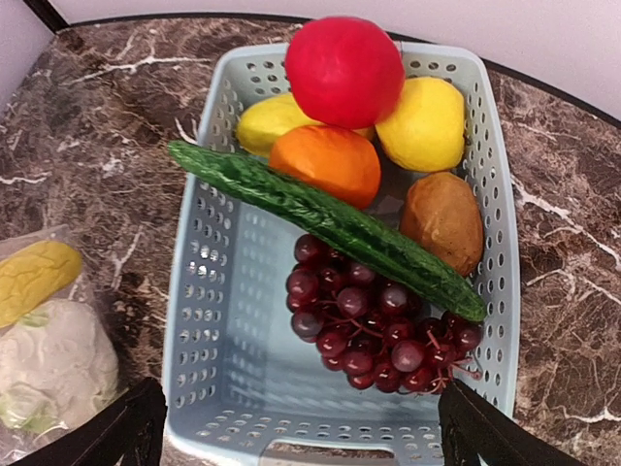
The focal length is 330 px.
> whats the distance gripper tips -> the red fruit at column 343, row 67
In centimetres, please. Tell me briefly.
It measures 16.7 cm.
> whats the distance gripper tips -> the yellow fruit at column 421, row 136
In centimetres, please. Tell me briefly.
It measures 18.9 cm.
